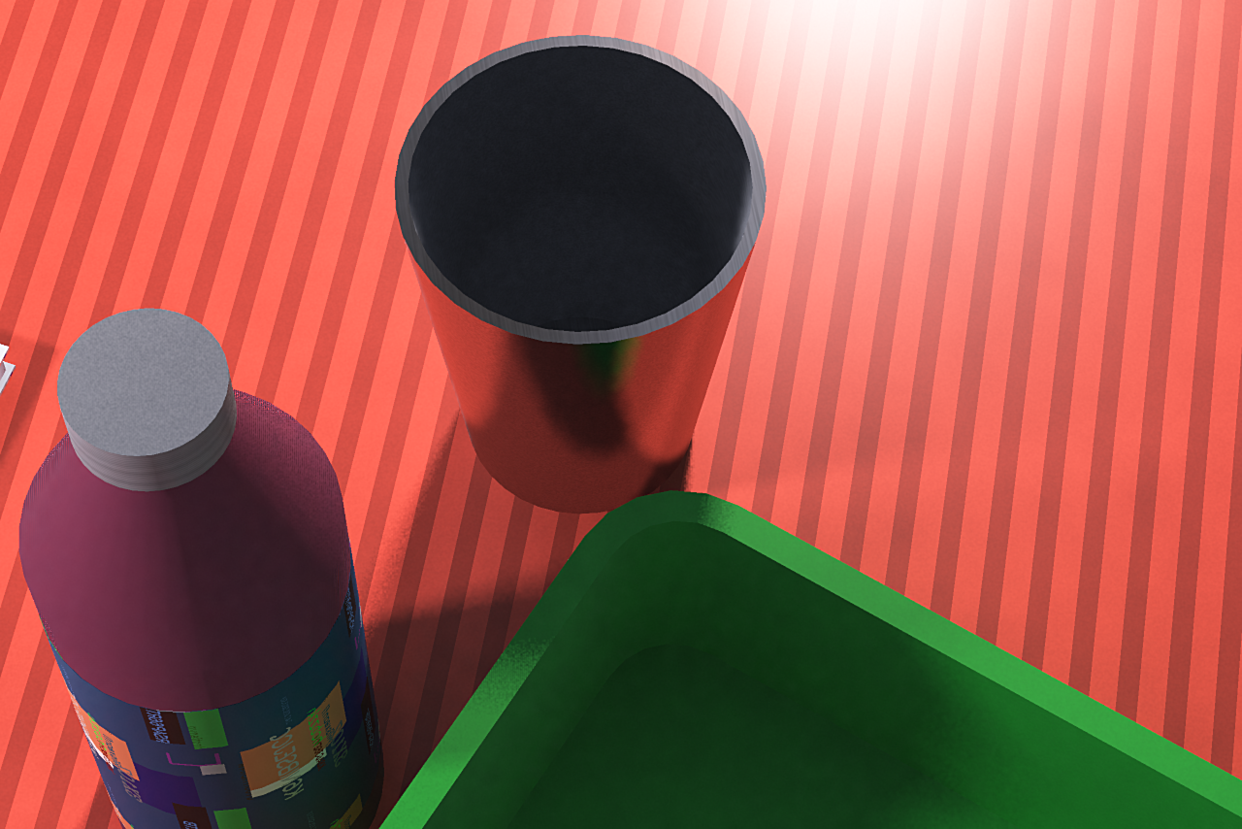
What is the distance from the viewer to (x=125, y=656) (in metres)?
0.53

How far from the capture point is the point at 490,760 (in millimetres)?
600

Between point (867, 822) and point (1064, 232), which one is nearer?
point (867, 822)

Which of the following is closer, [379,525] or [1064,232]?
[379,525]

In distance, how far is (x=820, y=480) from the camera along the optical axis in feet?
2.27

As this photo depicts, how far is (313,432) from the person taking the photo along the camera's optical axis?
2.287 feet

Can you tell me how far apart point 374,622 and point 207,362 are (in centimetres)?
18.5

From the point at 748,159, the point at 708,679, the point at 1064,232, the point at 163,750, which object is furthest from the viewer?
the point at 1064,232

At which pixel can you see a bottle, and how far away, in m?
[200, 591], 0.518 m

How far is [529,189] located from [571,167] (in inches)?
0.46

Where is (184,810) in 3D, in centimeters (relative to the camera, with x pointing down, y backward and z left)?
(8.2, -58.9, 9.1)

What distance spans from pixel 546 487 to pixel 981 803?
0.413 ft

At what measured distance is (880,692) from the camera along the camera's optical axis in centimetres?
63.0

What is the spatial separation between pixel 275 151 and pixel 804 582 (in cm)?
21.2

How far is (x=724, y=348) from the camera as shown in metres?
0.71

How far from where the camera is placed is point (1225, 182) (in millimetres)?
737

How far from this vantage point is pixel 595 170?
0.67 metres

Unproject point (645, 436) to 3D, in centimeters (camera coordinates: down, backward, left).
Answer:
(0.5, -65.1, -0.6)
